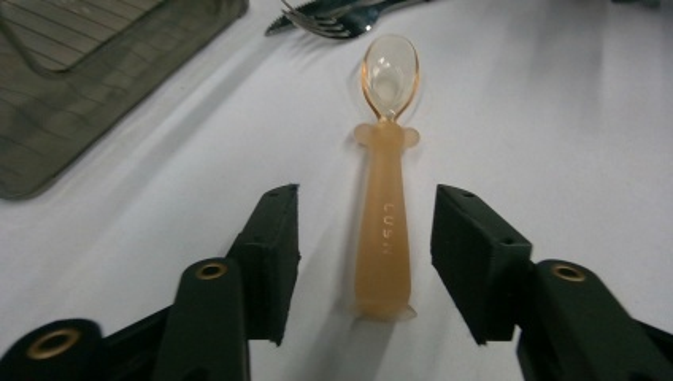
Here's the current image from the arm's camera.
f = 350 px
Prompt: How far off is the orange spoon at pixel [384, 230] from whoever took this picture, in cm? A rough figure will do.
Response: Approx. 11 cm

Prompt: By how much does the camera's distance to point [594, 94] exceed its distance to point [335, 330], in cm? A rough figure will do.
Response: Approx. 7 cm

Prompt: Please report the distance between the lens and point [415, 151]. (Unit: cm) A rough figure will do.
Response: Approx. 15 cm

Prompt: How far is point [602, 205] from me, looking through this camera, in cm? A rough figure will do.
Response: Approx. 15 cm

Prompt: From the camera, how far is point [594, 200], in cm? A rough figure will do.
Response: Approx. 15 cm

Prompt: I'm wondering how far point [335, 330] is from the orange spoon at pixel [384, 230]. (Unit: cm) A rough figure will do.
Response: Approx. 4 cm

